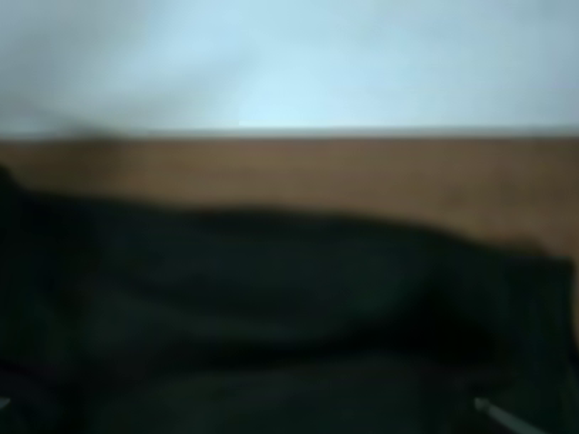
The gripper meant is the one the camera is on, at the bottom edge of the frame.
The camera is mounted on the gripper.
(1) Sideways move to line up with the dark fabric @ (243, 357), please. Reply in plain English.
Solution: Something like 0.2 inches to the right.
(2) Would a 20 inches advance of the TCP along its approach vector fall short of the dark fabric?
Solution: no
